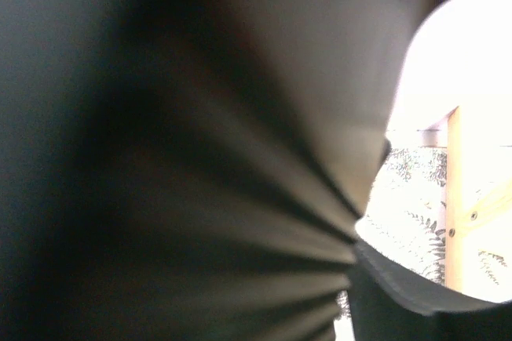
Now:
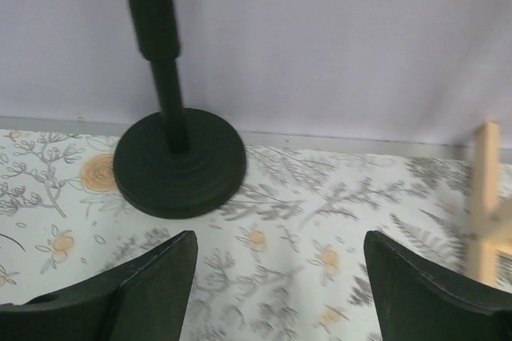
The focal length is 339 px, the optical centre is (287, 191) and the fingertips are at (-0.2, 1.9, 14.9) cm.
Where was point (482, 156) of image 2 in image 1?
[456, 143]
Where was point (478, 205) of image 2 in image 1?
[454, 198]
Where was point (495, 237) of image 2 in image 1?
[474, 234]
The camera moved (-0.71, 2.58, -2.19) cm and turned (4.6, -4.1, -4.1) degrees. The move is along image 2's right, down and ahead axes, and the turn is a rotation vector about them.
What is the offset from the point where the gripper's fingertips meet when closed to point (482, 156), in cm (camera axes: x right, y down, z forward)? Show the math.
In image 1: (456, 143)
Lens distortion: small
With the camera's turn undone = (456, 143) rotated by (-4.6, 4.1, 4.1) degrees = (488, 183)
Parallax in y = 183 - 156 = 27 px
Pixels from centre = 183 - 191 = -8 px
Depth = (focal length · move down - pixels from centre · move ahead) / parallax = (339 · 2.58 - (-8) · (-2.19)) / 27 = (874.62 - 17.52) / 27 = 857.1 / 27 = 31.7 cm
Right of the camera ≈ 18.4 cm
Down from the camera ≈ -3.4 cm
From the fingertips = (right, down, depth) - fingertips = (18.4, -3.4, 31.7) - (-0.2, 1.9, 14.9) = (18.6, -5.3, 16.8) cm
Between the fingers? no
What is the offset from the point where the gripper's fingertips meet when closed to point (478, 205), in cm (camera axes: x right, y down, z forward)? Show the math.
In image 1: (454, 198)
Lens distortion: small
With the camera's turn undone = (454, 198) rotated by (-4.6, 4.1, 4.1) degrees = (485, 240)
Parallax in y = 240 - 205 = 35 px
Pixels from centre = 240 - 191 = 49 px
Depth = (focal length · move down - pixels from centre · move ahead) / parallax = (339 · 2.58 - 49 · (-2.19)) / 35 = (874.62 - (-107.31)) / 35 = 981.93 / 35 = 28.1 cm
Right of the camera ≈ 16.0 cm
Down from the camera ≈ 1.2 cm
From the fingertips = (right, down, depth) - fingertips = (16.0, 1.2, 28.1) - (-0.2, 1.9, 14.9) = (16.2, -0.7, 13.2) cm
Between the fingers? no
